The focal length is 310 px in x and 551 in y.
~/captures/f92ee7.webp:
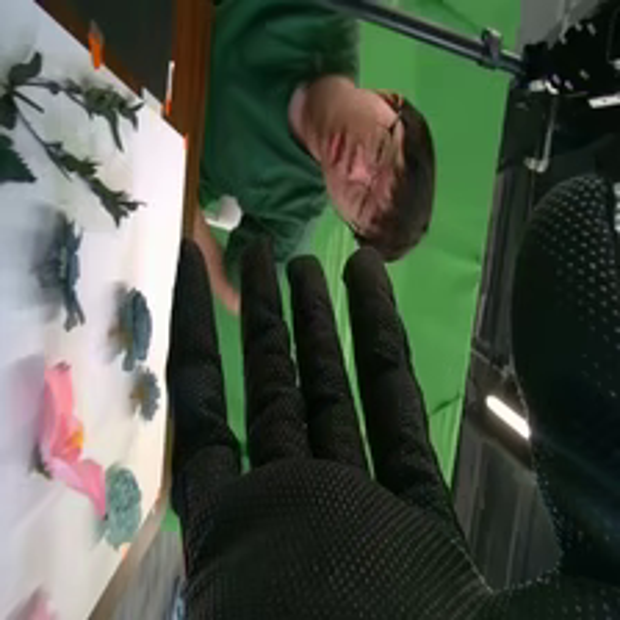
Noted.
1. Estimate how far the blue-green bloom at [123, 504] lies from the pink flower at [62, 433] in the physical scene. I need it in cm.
~10.5 centimeters
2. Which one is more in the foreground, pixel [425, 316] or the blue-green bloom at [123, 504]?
Pretty sure it's the blue-green bloom at [123, 504].
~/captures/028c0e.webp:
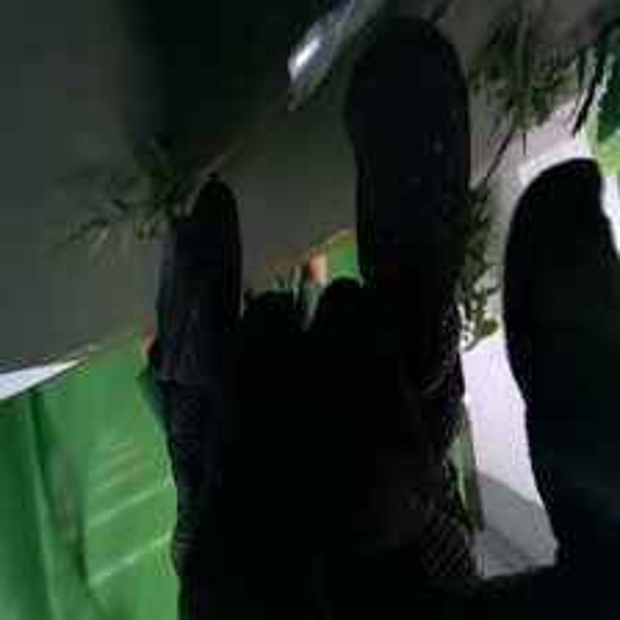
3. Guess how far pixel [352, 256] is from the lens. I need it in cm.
It's about 133.8 centimeters away.
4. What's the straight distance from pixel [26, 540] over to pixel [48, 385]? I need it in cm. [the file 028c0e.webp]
About 29.3 centimeters.
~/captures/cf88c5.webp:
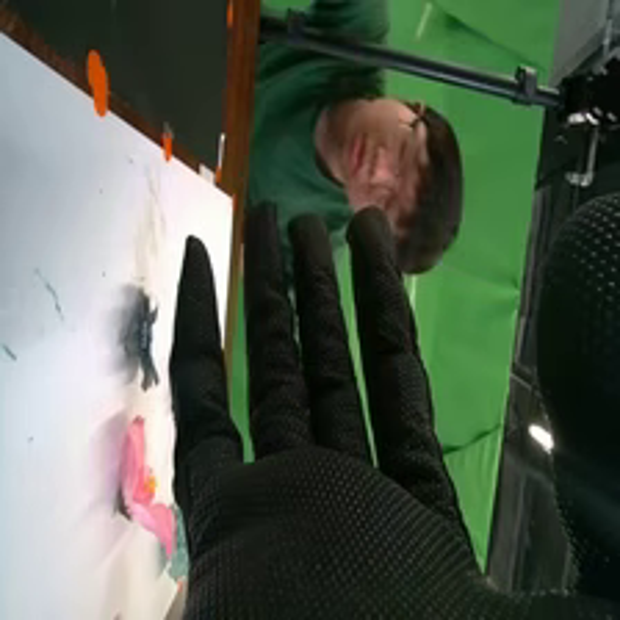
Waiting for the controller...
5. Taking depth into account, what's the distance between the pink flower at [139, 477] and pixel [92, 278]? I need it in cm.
About 10.1 centimeters.
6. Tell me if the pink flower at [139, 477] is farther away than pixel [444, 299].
No
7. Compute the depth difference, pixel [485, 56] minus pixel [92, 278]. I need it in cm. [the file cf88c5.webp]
Depth difference is 109.8 centimeters.
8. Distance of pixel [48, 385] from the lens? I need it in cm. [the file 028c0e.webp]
I'd say 109.8 centimeters.
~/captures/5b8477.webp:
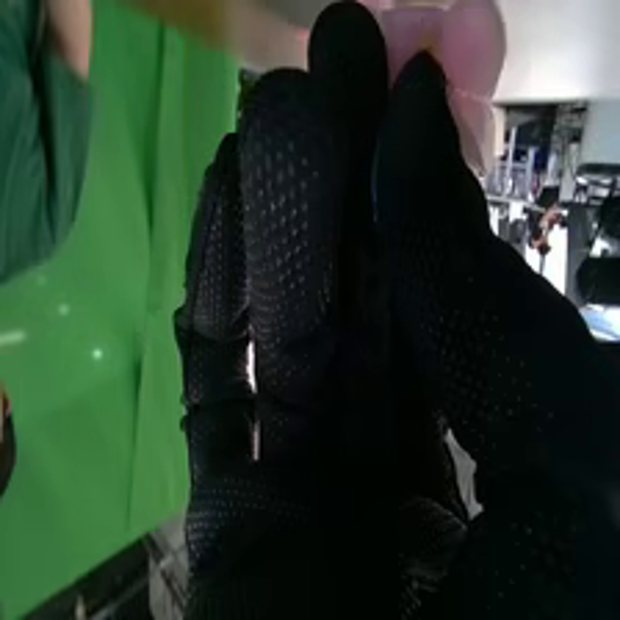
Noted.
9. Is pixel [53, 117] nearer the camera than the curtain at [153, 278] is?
Yes
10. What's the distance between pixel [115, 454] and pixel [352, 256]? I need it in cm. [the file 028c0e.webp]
About 100.9 centimeters, straight-line.
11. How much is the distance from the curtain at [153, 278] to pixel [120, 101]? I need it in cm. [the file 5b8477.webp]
About 36.2 centimeters apart.
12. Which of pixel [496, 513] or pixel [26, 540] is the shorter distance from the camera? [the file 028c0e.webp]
Closer: pixel [26, 540]
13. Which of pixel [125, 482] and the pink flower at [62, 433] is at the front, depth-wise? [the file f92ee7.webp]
That's the pink flower at [62, 433].
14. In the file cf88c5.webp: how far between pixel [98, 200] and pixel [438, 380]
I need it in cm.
They're about 138.1 centimeters apart.
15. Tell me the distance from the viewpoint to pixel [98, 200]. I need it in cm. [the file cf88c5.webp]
It's 20.2 centimeters away.
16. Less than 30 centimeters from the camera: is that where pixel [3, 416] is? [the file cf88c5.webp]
Yes
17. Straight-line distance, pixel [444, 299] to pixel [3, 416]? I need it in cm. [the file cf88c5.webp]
approx 143.0 centimeters
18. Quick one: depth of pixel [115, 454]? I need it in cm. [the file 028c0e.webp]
112.8 centimeters, roughly.
